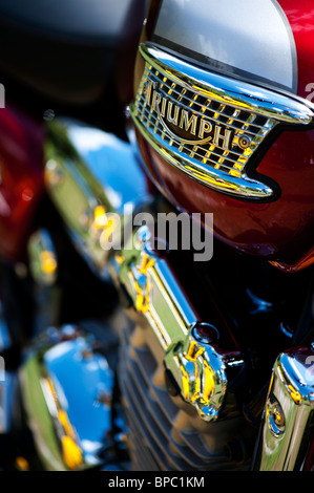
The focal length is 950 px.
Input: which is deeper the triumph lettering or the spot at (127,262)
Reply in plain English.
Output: My answer is the spot at (127,262).
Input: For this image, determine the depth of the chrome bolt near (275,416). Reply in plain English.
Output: About 81.7 centimeters.
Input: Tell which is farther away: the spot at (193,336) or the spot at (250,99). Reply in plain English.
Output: The more distant is the spot at (193,336).
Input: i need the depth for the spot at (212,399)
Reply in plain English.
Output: 86.1 centimeters or so.
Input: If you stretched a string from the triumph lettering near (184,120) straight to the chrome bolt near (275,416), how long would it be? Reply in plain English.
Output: I'd say 26.6 centimeters.
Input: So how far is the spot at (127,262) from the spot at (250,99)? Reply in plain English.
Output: 29.1 centimeters or so.
